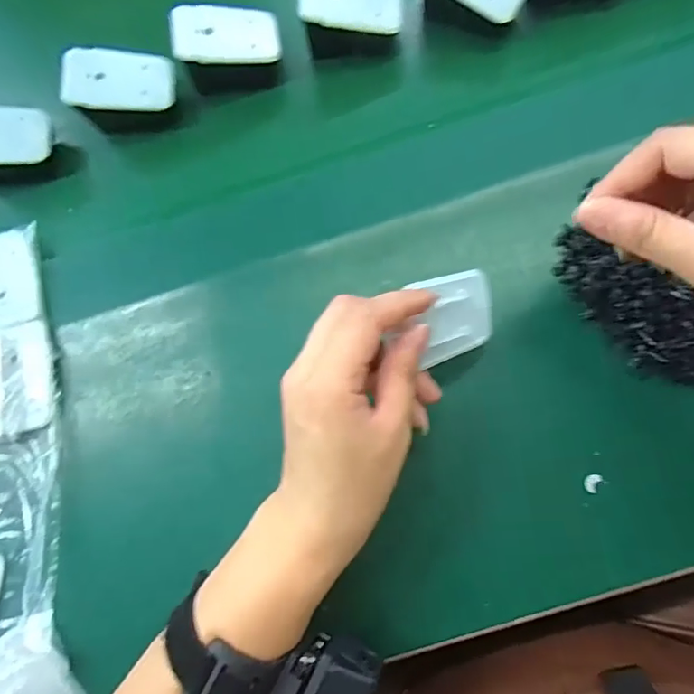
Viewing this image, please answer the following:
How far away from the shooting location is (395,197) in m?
0.429

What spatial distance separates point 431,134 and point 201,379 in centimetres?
25.7

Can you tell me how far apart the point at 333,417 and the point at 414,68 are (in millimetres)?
288

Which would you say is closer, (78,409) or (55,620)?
(55,620)

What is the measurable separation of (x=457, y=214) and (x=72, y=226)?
265 mm

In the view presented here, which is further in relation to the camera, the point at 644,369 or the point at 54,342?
the point at 54,342

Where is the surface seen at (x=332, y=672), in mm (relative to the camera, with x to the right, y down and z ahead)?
(-6, 151, 240)

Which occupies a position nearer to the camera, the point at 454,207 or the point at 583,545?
the point at 583,545

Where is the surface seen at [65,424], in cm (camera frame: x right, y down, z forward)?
(-17.6, 4.8, 32.4)

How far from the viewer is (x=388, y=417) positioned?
0.237 metres

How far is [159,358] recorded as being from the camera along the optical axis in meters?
0.331

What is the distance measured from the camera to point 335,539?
23.0 centimetres

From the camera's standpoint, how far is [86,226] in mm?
365

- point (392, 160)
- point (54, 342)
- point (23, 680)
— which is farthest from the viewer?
point (392, 160)

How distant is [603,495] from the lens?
292mm

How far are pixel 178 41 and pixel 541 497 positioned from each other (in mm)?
360

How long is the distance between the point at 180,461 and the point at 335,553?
135 millimetres

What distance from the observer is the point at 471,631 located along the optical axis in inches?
11.39

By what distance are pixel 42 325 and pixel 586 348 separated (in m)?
0.338

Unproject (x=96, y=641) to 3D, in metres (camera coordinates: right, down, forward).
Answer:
(-0.144, 0.169, 0.297)

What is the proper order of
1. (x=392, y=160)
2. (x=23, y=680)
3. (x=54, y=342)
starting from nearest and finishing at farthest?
(x=23, y=680) → (x=54, y=342) → (x=392, y=160)

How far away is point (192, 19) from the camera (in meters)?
0.337

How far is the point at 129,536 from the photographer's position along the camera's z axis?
314mm
